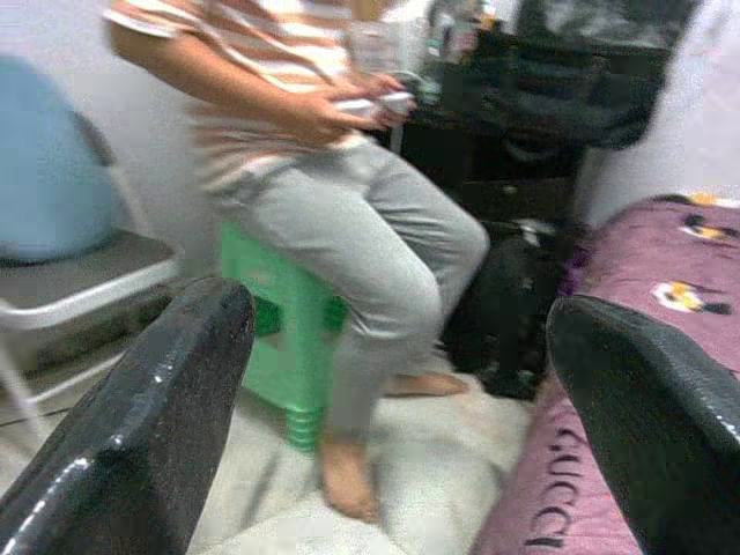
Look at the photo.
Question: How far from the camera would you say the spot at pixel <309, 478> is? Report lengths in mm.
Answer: 1036

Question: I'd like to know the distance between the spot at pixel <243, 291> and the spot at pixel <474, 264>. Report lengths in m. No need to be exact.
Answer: 1.05

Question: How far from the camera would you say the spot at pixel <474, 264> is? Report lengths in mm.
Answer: 1106

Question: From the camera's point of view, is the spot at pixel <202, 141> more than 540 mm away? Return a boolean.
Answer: true

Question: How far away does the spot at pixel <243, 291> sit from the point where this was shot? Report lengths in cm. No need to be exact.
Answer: 9

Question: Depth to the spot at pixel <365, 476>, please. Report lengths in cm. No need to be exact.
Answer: 102

